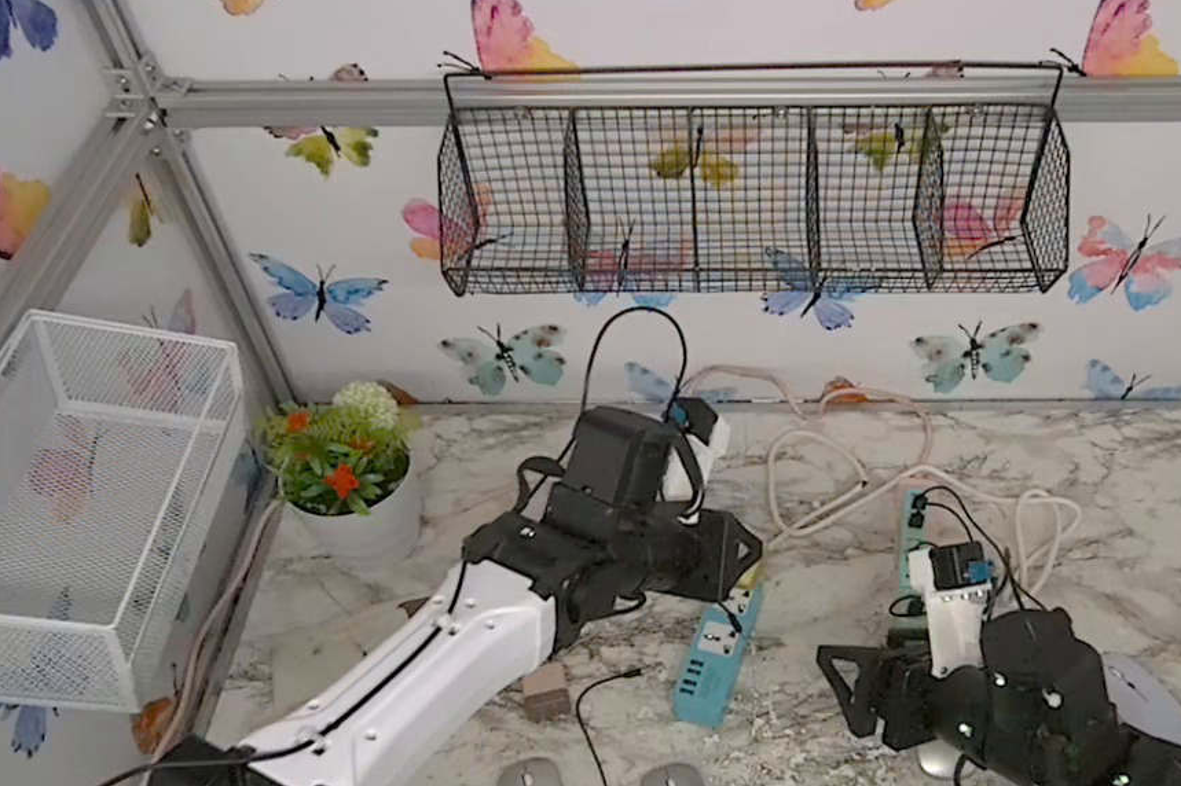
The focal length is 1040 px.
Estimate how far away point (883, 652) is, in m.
0.717
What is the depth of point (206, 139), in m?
1.008
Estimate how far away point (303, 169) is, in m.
1.028
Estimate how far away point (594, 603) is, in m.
0.632
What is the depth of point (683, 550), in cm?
74.2
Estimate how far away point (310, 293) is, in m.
1.150
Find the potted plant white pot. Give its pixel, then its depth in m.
(392, 522), 0.996 m
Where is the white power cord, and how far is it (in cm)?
(773, 441), 120.2 cm
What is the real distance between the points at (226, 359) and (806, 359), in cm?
64.8
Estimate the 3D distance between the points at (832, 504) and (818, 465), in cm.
6.7
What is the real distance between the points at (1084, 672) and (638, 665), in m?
0.508
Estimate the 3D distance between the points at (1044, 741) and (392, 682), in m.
0.382
